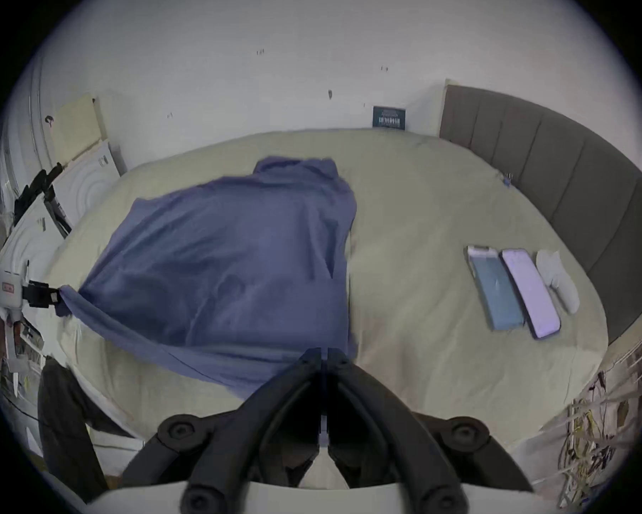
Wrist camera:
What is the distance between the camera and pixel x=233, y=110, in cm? 85.3 centimetres
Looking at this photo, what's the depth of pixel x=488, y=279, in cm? 23.0 centimetres
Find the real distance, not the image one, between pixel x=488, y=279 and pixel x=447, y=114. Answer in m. 0.931 metres
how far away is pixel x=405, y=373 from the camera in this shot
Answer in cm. 17.0 centimetres
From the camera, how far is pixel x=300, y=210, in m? 0.310 metres
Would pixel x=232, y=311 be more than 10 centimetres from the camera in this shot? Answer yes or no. yes
